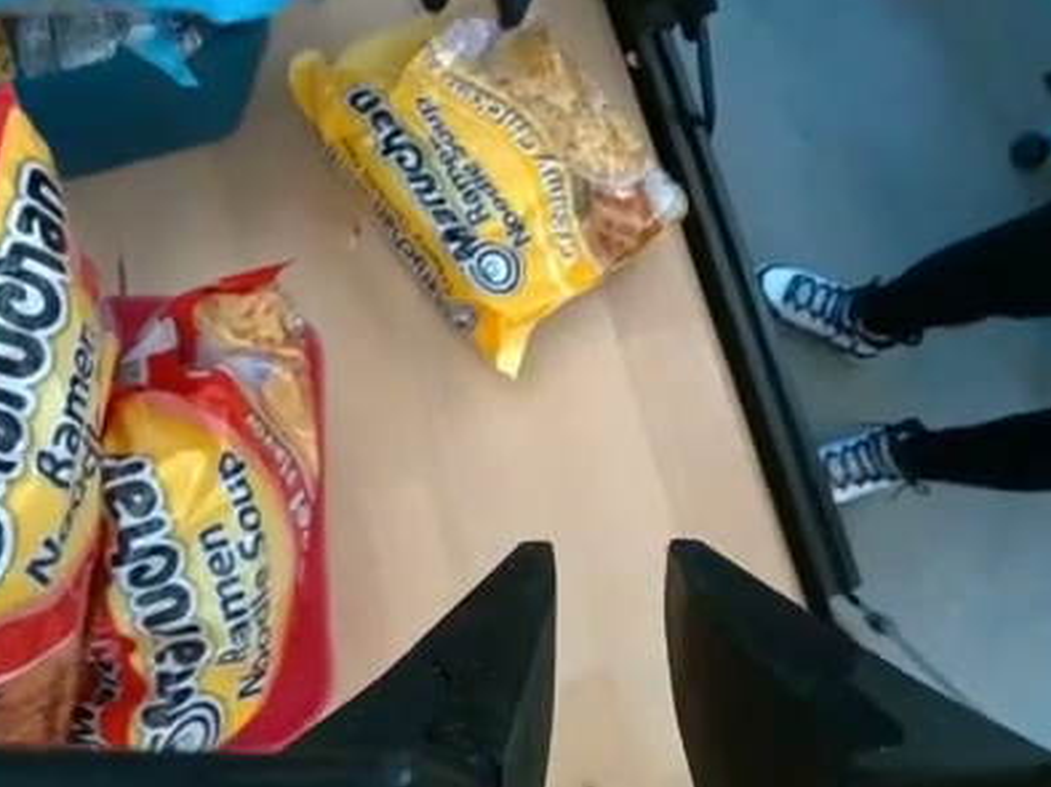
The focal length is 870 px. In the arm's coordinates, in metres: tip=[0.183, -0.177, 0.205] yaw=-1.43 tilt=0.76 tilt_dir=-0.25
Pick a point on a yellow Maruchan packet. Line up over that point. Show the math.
Yellow Maruchan packet: pixel (502, 164)
Spot straight below the gripper: (351, 673)
Gap right in the image: about 0.038 m
Gap up in the image: about 0.185 m
Image right, in the arm's axes = (cos(yaw), sin(yaw)) = (cos(-1.43), sin(-1.43)) = (0.140, -0.990)
Image up, in the arm's axes = (-sin(yaw), cos(yaw)) = (0.990, 0.140)
Move = gap right * image right + gap up * image up = 0.038 * (0.140, -0.990) + 0.185 * (0.990, 0.140) = (0.188, -0.012) m
Goal = tip + move = (0.183, -0.177) + (0.188, -0.012) = (0.371, -0.189) m
Distance to move = sqrt(0.188^2 + (-0.012)^2) = 0.188 m
Lined up before the move (within 0.02 m)? 0.188 >= 0.02, so no
